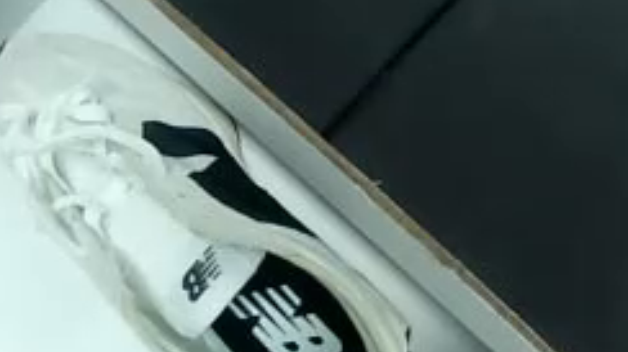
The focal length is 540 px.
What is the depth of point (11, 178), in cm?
31.5
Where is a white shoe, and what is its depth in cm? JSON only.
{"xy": [230, 289], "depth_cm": 22.5}
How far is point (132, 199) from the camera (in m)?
0.234
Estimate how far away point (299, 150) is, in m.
0.239
